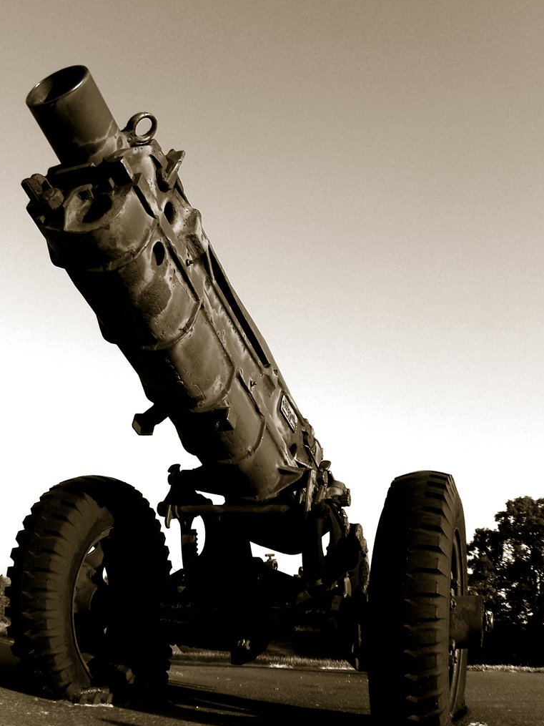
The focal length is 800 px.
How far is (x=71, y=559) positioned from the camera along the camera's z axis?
6175mm

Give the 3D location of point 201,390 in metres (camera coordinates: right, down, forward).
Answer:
(-0.50, 0.20, 5.70)

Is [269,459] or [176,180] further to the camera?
[269,459]

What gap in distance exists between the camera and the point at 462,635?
5.73 metres

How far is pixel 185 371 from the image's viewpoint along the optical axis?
218 inches

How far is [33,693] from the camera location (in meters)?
5.93

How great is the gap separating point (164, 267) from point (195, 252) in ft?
1.55

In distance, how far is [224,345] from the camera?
5834 mm

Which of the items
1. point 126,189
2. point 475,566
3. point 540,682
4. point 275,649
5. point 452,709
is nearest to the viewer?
point 126,189

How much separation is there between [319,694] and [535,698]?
2.18m

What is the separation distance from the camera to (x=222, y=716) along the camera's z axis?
6.12 meters

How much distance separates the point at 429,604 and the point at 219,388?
2083mm

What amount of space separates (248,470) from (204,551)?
1129 millimetres

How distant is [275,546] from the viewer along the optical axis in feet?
23.7

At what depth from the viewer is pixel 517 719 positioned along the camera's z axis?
654cm

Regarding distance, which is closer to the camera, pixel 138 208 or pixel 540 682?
pixel 138 208

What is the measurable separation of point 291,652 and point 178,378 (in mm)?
10373

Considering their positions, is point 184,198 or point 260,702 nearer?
point 184,198

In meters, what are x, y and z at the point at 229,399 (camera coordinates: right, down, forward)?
(-0.31, 0.27, 5.92)

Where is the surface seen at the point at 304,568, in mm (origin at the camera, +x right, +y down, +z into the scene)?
(279, 1755, 6803)

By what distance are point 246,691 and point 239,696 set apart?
0.44 meters

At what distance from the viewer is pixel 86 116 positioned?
4.58 m

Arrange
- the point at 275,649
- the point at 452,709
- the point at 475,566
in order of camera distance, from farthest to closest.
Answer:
the point at 475,566 → the point at 275,649 → the point at 452,709
